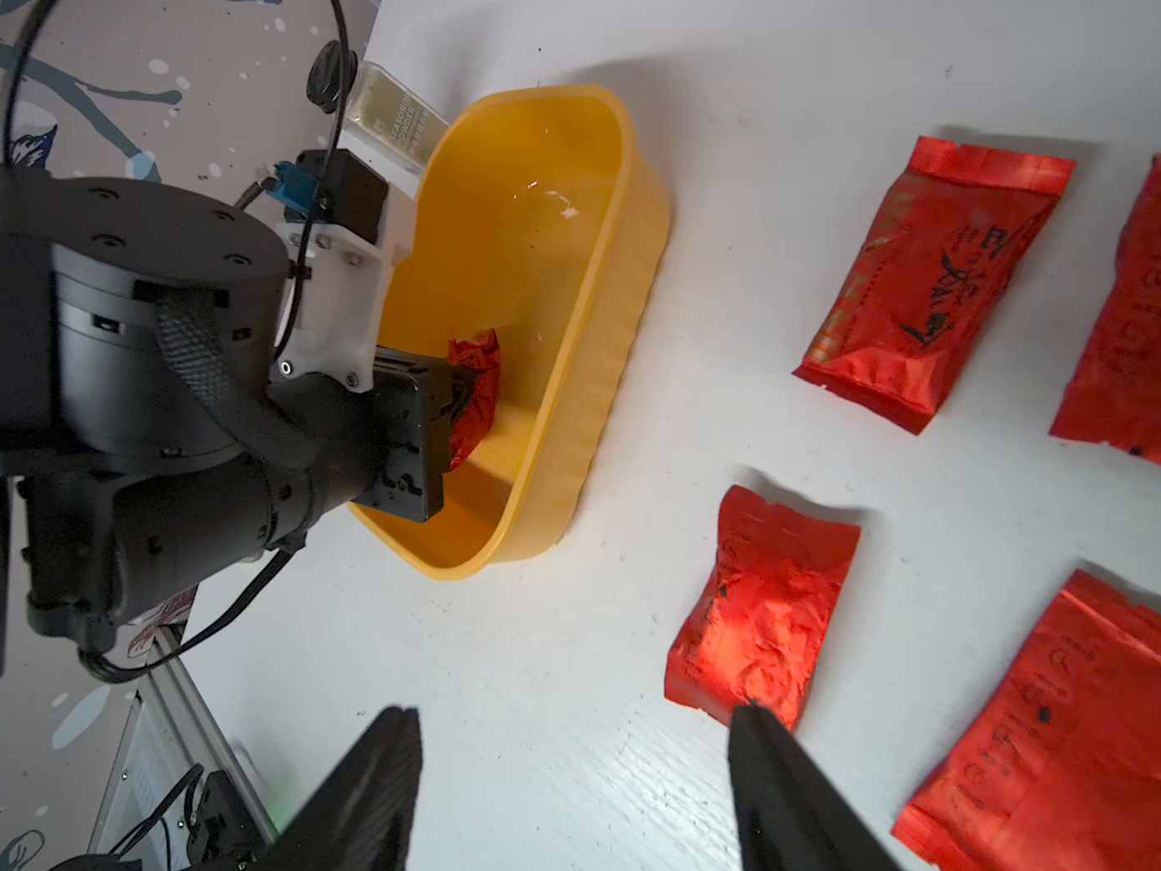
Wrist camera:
Question: To pick up the red foil tea bag at (967, 207), how wide is it across?
A) 0.05 meters
B) 0.09 meters
C) 0.29 meters
D) 0.16 meters
Answer: A)

Question: Can you tell how far the red foil tea bag at (967, 207) is from the camera?
A) 0.21 meters
B) 0.12 meters
Answer: A)

